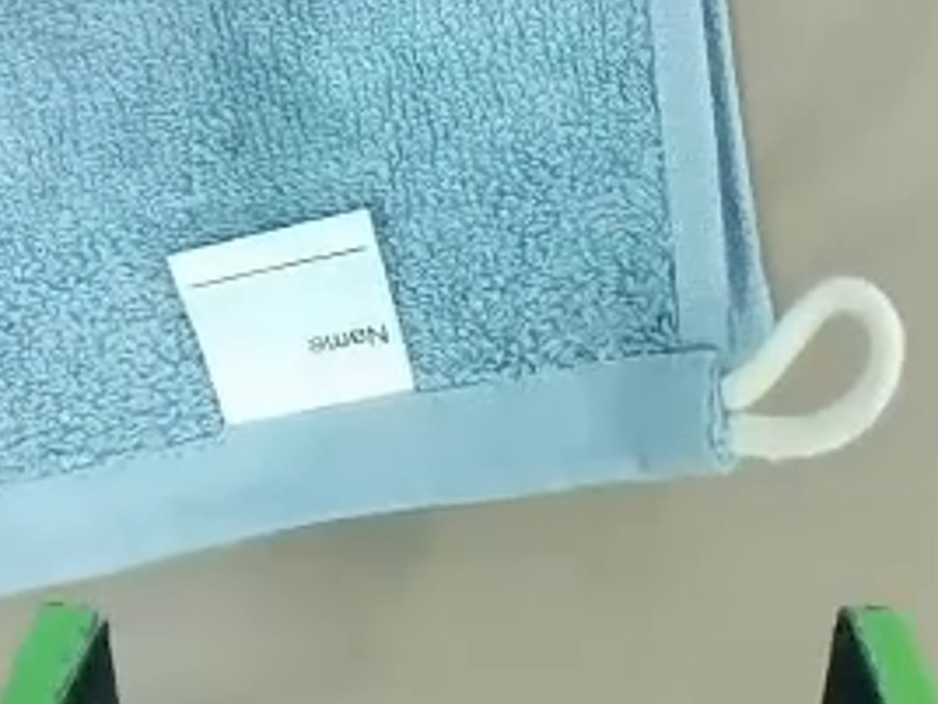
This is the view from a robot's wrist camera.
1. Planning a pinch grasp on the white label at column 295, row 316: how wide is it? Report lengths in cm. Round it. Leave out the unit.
3
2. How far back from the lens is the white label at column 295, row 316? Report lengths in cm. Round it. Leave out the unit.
20
